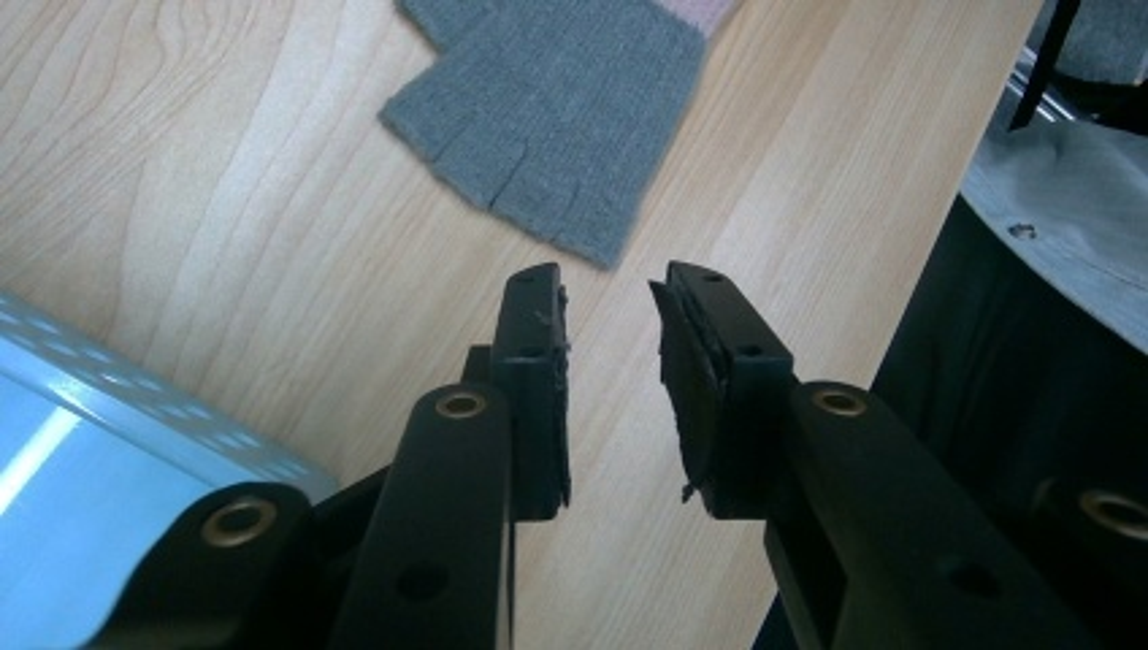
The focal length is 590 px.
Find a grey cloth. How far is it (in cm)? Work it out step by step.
Position in the image: (542, 109)
Endpoints: (445, 52), (665, 151)
Span in pixels = √((665 - 445)² + (151 - 52)²) = 241 px
Real span ≈ 8.6 cm
Depth = focal length × real span / span in pixels = 590 × 8.6 / 241 = 21.1 cm
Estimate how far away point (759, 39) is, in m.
0.238
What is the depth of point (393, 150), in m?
0.201
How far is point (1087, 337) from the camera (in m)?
0.248
